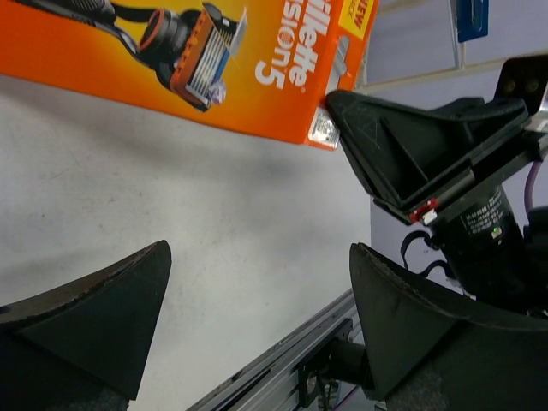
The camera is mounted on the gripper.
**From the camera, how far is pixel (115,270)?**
106 millimetres.

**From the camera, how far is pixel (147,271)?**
122 millimetres.

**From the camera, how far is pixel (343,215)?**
618 millimetres.

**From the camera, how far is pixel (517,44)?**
638 millimetres.

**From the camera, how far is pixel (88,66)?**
163 millimetres.

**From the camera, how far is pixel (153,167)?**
270 millimetres.

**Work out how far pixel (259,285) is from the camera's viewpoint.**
395 millimetres.

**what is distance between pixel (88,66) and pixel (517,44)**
774 millimetres.

